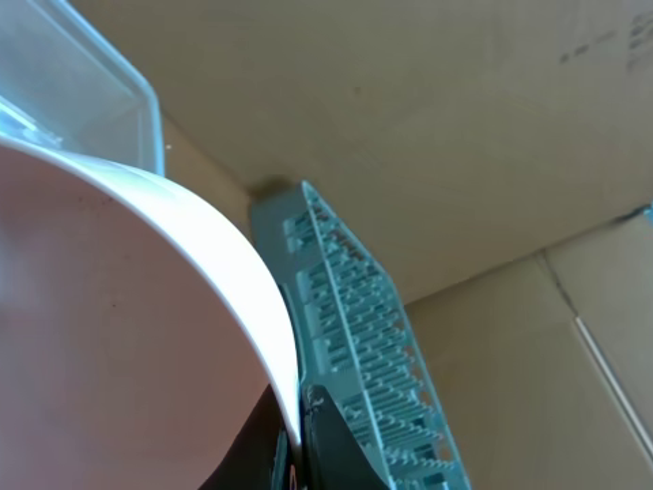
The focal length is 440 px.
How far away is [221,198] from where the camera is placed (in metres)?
0.652

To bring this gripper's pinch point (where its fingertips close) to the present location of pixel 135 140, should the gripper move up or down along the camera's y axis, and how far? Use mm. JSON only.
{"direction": "up", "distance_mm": 118}

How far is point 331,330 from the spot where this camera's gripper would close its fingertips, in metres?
0.504

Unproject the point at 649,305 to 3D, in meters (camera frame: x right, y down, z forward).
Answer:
(0.745, 0.140, 1.064)

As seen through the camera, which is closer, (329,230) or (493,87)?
(493,87)

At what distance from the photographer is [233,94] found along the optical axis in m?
0.611

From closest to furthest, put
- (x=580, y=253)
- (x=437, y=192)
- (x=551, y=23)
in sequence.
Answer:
(x=551, y=23) < (x=437, y=192) < (x=580, y=253)

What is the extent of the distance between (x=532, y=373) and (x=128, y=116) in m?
1.075

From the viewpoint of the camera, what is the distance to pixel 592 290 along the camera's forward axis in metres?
1.124

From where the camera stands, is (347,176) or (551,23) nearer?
(551,23)

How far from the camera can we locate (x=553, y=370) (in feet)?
3.547

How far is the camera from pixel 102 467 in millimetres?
116

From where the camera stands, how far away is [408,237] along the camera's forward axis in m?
1.012

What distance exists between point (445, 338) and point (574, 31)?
0.788 metres

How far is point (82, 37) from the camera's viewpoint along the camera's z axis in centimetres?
31.0

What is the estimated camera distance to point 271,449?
64mm

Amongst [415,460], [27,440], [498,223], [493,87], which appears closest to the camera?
[27,440]

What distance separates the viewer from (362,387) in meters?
0.544

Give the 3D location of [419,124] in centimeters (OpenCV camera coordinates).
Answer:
(15.2, -19.9, 74.2)

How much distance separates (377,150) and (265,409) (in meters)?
0.721

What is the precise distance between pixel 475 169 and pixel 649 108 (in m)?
0.326

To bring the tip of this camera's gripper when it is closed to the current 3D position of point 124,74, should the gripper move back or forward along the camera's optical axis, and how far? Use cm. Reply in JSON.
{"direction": "forward", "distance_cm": 24.3}

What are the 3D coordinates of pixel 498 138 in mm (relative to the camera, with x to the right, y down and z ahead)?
(307, -192, 812)

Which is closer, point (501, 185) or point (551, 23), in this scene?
point (551, 23)

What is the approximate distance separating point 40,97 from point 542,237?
112.8cm

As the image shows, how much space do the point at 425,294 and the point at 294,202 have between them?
0.681 metres

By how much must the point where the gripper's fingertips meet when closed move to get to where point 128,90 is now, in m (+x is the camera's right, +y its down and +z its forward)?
(-0.153, -0.160, 0.253)
